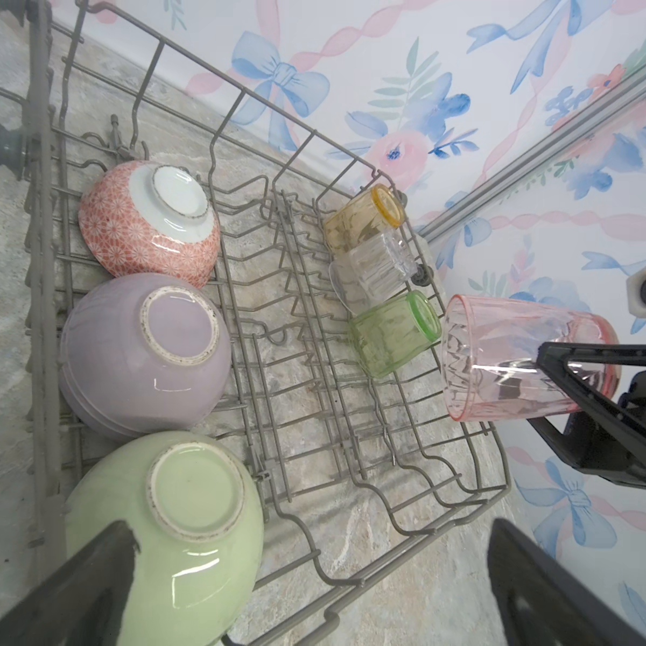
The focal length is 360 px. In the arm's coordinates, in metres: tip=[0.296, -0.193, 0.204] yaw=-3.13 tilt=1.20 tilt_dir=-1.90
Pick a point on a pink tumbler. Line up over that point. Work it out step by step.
Pink tumbler: pixel (497, 330)
Going straight down, the gripper lands at: (153, 567)
Offset right in the image ≈ 0.147 m
Offset up in the image ≈ 0.120 m
Image right, in the arm's axes = (cos(yaw), sin(yaw)) = (cos(-3.13), sin(-3.13)) = (-1.000, -0.012)
Image up, in the arm's axes = (-sin(yaw), cos(yaw)) = (0.012, -1.000)
Move = offset right · image right + offset up · image up = 0.147 · (-1.000, -0.012) + 0.120 · (0.012, -1.000) = (-0.146, -0.122) m
Target = tip + move = (0.296, -0.193) + (-0.146, -0.122) = (0.150, -0.315) m
Length of the move = √((-0.146)² + (-0.122)²) = 0.190 m
Lined up already (within 0.02 m)? 0.190 ≥ 0.02, so no
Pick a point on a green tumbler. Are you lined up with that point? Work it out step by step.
Green tumbler: pixel (392, 330)
Going straight down, the gripper lands at: (153, 567)
Offset right in the image ≈ 0.232 m
Offset up in the image ≈ 0.229 m
Image right, in the arm's axes = (cos(yaw), sin(yaw)) = (cos(-3.13), sin(-3.13)) = (-1.000, -0.012)
Image up, in the arm's axes = (-sin(yaw), cos(yaw)) = (0.012, -1.000)
Move = offset right · image right + offset up · image up = 0.232 · (-1.000, -0.012) + 0.229 · (0.012, -1.000) = (-0.229, -0.232) m
Target = tip + move = (0.296, -0.193) + (-0.229, -0.232) = (0.067, -0.425) m
Length of the move = √((-0.229)² + (-0.232)²) = 0.326 m
Lined up (within 0.02 m)? 0.326 ≥ 0.02, so no
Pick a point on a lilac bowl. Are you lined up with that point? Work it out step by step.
Lilac bowl: pixel (145, 337)
Going straight down, the gripper lands at: (153, 567)
Offset right in the image ≈ -0.028 m
Offset up in the image ≈ 0.106 m
Image right, in the arm's axes = (cos(yaw), sin(yaw)) = (cos(-3.13), sin(-3.13)) = (-1.000, -0.012)
Image up, in the arm's axes = (-sin(yaw), cos(yaw)) = (0.012, -1.000)
Move = offset right · image right + offset up · image up = -0.028 · (-1.000, -0.012) + 0.106 · (0.012, -1.000) = (0.029, -0.106) m
Target = tip + move = (0.296, -0.193) + (0.029, -0.106) = (0.325, -0.299) m
Length of the move = √(0.029² + (-0.106)²) = 0.110 m
Lined up (within 0.02 m)? 0.110 ≥ 0.02, so no
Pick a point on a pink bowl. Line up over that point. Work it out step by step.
Pink bowl: pixel (148, 225)
Going straight down, the gripper lands at: (153, 567)
Offset right in the image ≈ -0.043 m
Offset up in the image ≈ 0.205 m
Image right, in the arm's axes = (cos(yaw), sin(yaw)) = (cos(-3.13), sin(-3.13)) = (-1.000, -0.012)
Image up, in the arm's axes = (-sin(yaw), cos(yaw)) = (0.012, -1.000)
Move = offset right · image right + offset up · image up = -0.043 · (-1.000, -0.012) + 0.205 · (0.012, -1.000) = (0.045, -0.204) m
Target = tip + move = (0.296, -0.193) + (0.045, -0.204) = (0.341, -0.397) m
Length of the move = √(0.045² + (-0.204)²) = 0.209 m
Lined up already (within 0.02 m)? 0.209 ≥ 0.02, so no
